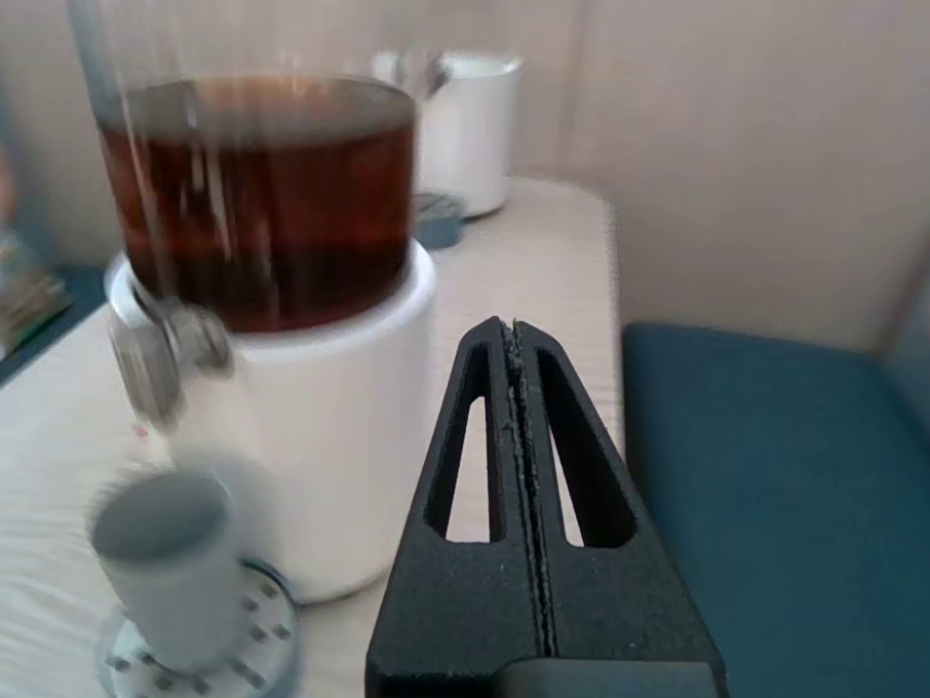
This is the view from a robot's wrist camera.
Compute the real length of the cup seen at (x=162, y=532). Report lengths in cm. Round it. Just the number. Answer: 12
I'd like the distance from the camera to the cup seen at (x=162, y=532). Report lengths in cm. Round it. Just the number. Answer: 40
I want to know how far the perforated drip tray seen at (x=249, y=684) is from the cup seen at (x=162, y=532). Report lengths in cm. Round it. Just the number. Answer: 11
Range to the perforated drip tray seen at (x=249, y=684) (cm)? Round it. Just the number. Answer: 40
